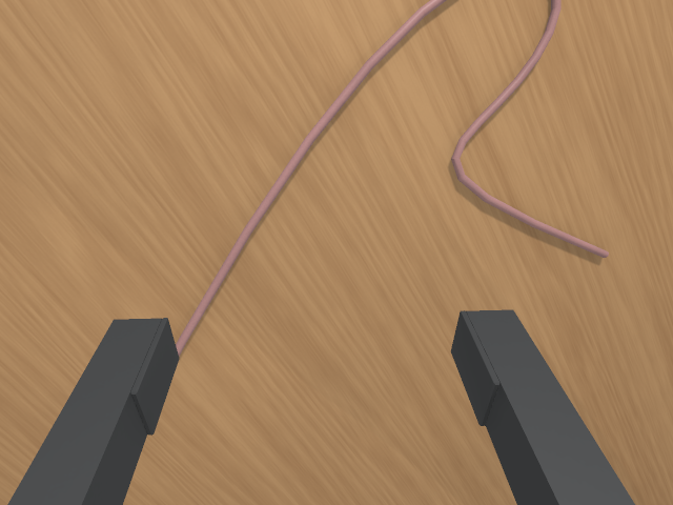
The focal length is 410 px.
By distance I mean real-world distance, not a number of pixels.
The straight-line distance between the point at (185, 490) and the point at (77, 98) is 0.175 m.
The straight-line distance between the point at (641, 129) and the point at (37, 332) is 0.283 m.
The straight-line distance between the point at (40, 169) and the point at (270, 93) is 0.088 m.
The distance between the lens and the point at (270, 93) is 0.158 m.
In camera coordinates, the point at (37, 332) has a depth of 0.157 m.
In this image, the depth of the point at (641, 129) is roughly 0.205 m.
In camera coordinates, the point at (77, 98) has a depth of 0.141 m.
